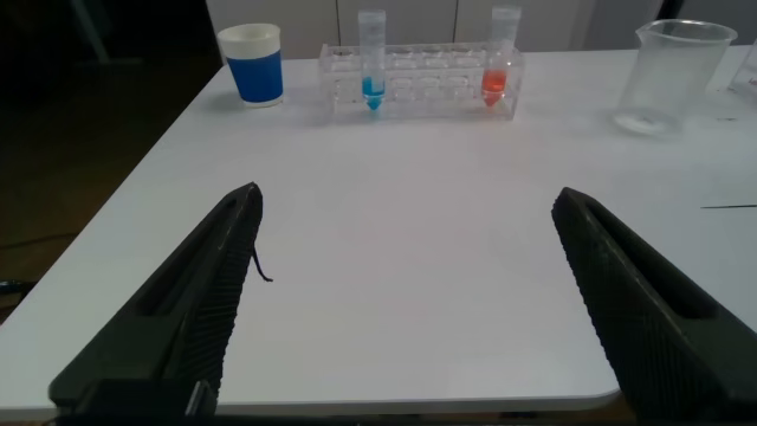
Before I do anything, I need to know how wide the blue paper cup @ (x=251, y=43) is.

About 64 millimeters across.

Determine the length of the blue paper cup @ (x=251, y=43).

About 109 millimeters, I think.

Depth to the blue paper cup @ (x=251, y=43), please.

Its depth is about 459 millimeters.

